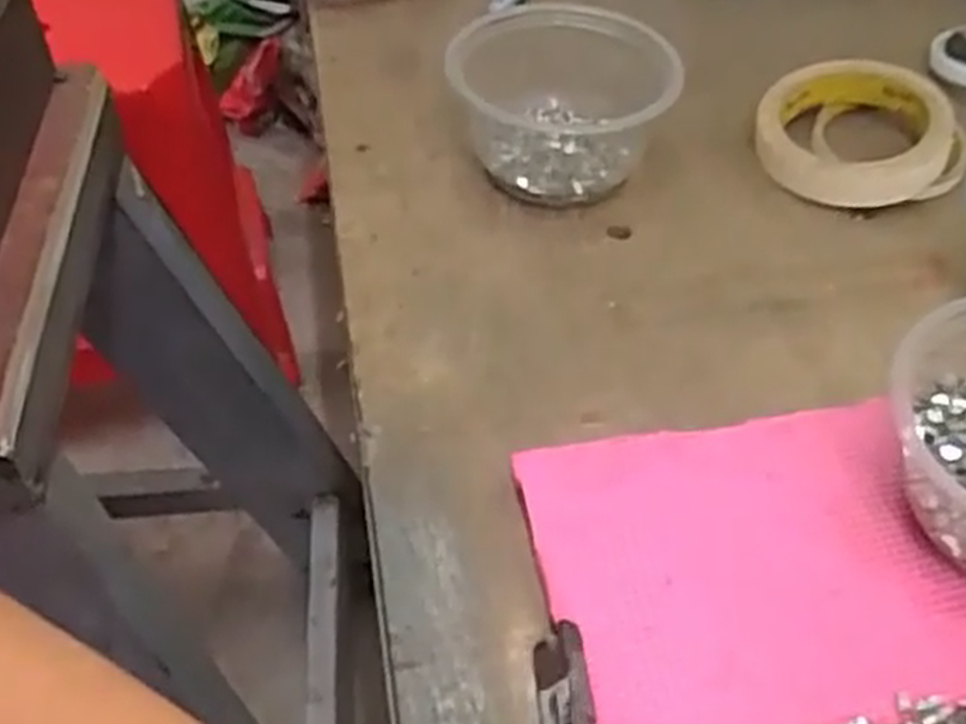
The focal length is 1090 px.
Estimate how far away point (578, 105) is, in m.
0.538
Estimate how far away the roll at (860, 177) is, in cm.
58.6
